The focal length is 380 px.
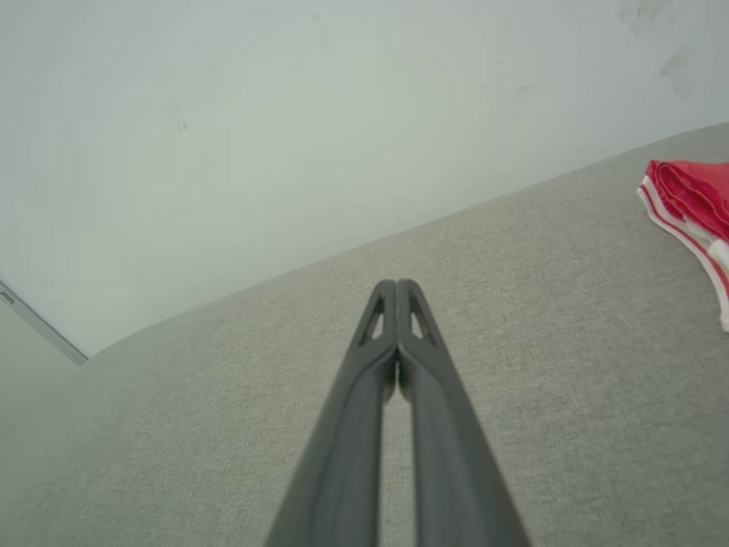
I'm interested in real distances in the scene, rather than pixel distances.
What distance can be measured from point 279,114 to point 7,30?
485mm

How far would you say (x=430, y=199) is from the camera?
2.169ft

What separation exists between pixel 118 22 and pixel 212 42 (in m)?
0.16

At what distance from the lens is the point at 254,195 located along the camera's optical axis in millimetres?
715

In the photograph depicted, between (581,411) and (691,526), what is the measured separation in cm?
6.4

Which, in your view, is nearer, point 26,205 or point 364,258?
point 364,258

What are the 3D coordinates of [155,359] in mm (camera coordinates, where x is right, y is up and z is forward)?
(-279, -115, 511)

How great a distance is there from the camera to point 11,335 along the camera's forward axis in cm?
96.5

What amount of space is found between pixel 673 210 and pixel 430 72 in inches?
16.50

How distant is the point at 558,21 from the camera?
1.599 feet

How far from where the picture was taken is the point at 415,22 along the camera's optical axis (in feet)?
1.71

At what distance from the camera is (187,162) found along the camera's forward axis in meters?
0.70

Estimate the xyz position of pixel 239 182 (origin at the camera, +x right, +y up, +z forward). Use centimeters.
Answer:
(-23.3, 17.0, 70.7)

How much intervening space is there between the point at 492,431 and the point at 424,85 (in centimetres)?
52.3

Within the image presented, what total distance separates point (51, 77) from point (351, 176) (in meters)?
0.55

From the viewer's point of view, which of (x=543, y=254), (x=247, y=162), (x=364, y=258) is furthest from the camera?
(x=247, y=162)

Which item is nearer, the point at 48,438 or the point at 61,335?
the point at 48,438

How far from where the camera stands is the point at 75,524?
31.7cm

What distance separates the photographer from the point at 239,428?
30.6 cm

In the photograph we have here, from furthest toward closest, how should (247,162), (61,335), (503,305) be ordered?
1. (61,335)
2. (247,162)
3. (503,305)

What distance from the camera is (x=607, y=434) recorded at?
175 millimetres

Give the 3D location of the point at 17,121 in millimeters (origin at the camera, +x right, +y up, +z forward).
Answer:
(-660, 288, 716)

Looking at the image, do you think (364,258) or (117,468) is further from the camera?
(364,258)
